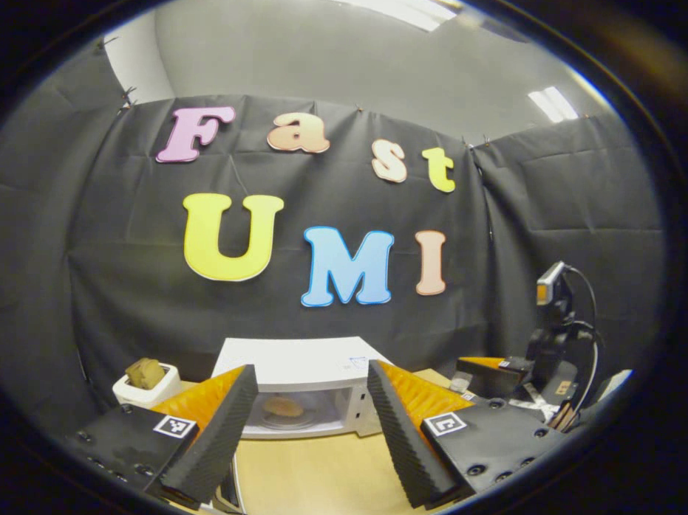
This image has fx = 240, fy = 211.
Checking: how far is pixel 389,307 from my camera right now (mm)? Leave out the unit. 928
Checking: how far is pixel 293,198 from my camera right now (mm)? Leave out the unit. 827
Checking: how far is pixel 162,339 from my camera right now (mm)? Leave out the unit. 567
